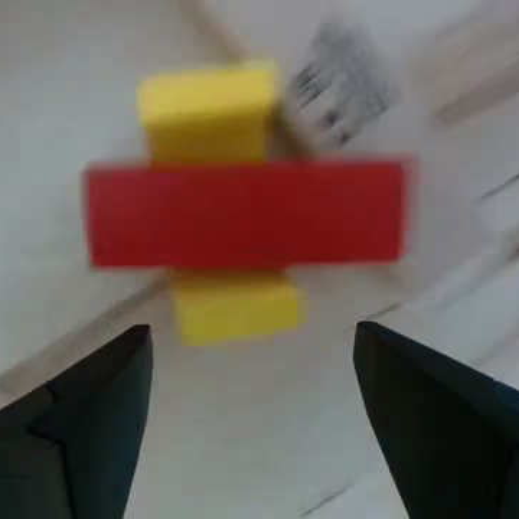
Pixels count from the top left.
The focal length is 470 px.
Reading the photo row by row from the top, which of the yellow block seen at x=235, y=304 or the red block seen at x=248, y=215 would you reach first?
The red block.
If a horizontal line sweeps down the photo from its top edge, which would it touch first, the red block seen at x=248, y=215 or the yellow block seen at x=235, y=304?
The red block.
